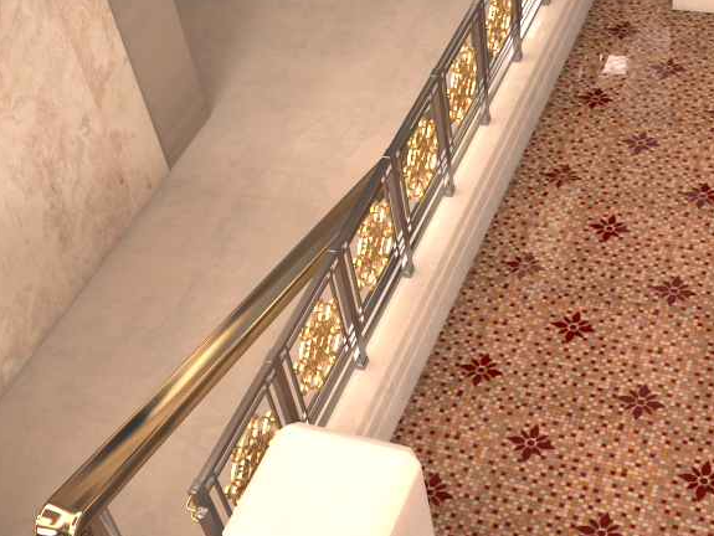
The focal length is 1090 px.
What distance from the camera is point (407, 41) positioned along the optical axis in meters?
10.9

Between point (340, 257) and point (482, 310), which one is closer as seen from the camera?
point (340, 257)

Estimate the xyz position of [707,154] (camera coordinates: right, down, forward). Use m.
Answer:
(1.43, -0.46, 4.48)

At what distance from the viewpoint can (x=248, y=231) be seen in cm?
922

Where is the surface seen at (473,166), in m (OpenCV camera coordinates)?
(0.45, -0.39, 4.25)

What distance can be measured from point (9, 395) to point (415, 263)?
5.29 m

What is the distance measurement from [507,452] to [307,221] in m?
5.79

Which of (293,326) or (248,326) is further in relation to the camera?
(248,326)

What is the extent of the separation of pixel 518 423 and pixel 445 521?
0.45 meters

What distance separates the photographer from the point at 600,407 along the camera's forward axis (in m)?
3.64

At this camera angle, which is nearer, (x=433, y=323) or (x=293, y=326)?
(x=293, y=326)

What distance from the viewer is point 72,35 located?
8.49 m

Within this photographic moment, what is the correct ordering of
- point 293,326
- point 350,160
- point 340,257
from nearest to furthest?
point 293,326 → point 340,257 → point 350,160

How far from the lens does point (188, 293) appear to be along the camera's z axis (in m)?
8.79

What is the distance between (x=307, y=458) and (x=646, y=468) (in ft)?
4.31

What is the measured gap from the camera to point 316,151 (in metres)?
9.86

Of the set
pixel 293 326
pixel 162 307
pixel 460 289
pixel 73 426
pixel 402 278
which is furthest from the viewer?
pixel 162 307

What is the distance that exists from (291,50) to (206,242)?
2772 millimetres

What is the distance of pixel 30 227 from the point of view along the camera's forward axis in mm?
8338

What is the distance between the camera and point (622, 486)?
3396 millimetres

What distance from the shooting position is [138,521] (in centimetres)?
726

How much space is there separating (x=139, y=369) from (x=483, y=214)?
464cm

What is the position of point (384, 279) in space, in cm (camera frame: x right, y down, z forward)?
(9, 4, 364)
